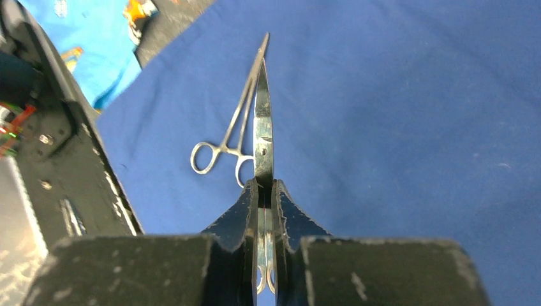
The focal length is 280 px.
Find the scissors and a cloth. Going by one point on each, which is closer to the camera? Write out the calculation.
Scissors: pixel (220, 149), depth ≈ 24.8 cm
Cloth: pixel (404, 78), depth ≈ 20.6 cm
Compare the depths: 20.6 < 24.8
Closer to the camera: cloth
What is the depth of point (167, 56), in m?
0.282
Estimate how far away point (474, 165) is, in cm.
18.5
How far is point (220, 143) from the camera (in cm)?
25.1
